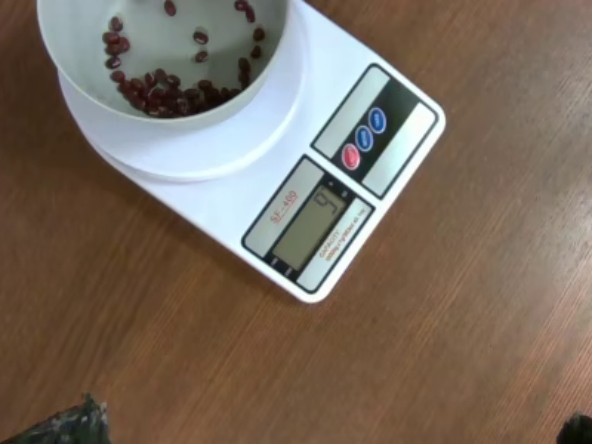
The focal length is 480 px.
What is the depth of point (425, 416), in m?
0.31
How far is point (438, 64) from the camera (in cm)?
32.8
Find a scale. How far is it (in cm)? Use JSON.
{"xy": [314, 156], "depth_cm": 29.7}
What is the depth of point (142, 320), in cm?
30.5
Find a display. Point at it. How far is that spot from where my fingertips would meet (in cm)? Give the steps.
Where the fingertips would meet: pixel (334, 437), depth ≈ 9.5 cm
Display: pixel (324, 207), depth ≈ 29.8 cm
Ahead = object depth - fingertip depth = 29.8 - 9.5 = 20.3 cm
Right of the fingertips ≈ -0.8 cm
Down from the fingertips ≈ -7.0 cm
Straight-line distance = sqrt(ahead^2 + right^2 + down^2) = sqrt(20.3^2 + (-0.8)^2 + (-7.0)^2) = 21.5 cm
